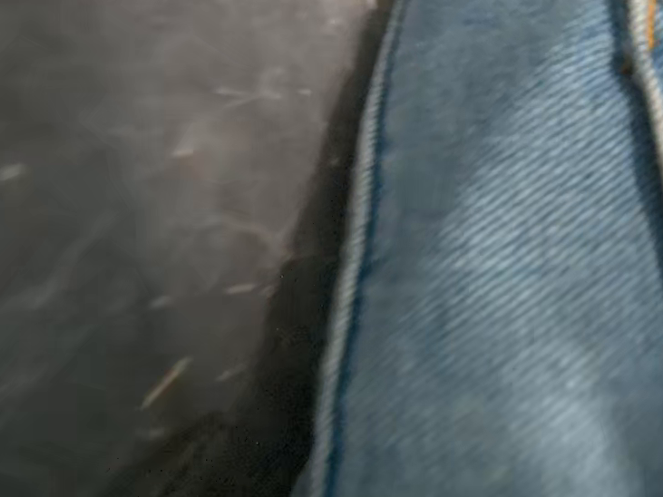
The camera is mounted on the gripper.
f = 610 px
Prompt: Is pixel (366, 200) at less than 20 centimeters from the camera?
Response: Yes

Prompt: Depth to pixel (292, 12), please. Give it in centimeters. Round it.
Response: 10 centimeters

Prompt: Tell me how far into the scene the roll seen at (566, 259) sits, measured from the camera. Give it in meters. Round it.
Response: 0.07 meters

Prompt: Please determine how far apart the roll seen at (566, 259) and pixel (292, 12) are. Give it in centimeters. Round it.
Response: 6 centimeters

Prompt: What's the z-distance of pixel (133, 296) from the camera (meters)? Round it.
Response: 0.09 meters

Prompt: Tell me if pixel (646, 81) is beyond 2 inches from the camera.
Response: Yes

